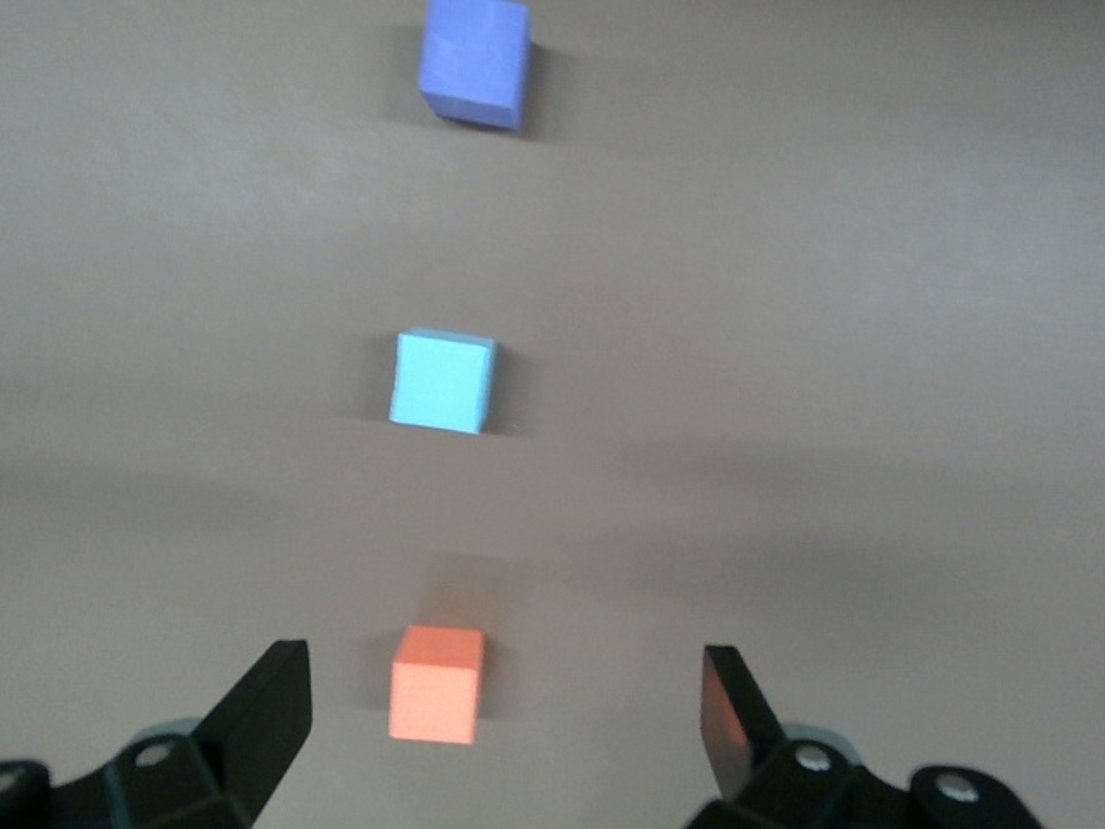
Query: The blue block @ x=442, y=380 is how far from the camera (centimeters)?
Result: 44.8 centimeters
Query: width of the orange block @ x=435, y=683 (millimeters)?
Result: 67 millimeters
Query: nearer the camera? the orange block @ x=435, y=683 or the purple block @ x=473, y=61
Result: the purple block
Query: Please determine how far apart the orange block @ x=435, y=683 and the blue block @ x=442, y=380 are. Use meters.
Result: 0.229 meters
